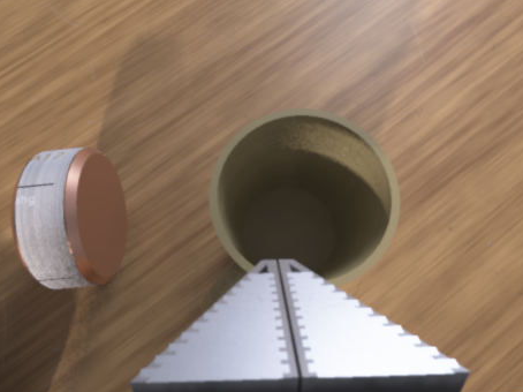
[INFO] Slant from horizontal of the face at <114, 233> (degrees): 90 degrees
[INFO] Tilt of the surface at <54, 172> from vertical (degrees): 68 degrees
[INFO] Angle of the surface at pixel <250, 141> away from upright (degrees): 1 degree
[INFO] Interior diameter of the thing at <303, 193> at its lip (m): 0.077 metres
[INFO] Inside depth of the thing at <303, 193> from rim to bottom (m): 0.100 metres
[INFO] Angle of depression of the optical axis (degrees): 75 degrees
